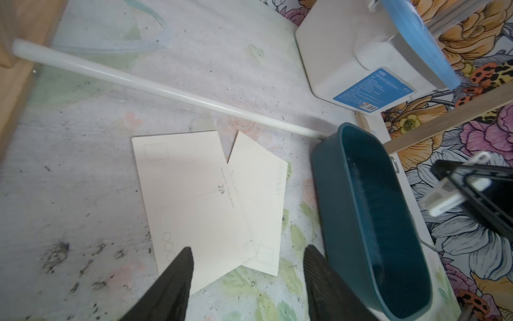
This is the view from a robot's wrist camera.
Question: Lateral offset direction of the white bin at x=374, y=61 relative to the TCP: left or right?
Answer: right

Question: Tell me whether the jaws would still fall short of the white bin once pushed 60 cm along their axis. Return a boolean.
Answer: False

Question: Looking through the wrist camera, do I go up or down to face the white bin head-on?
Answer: up

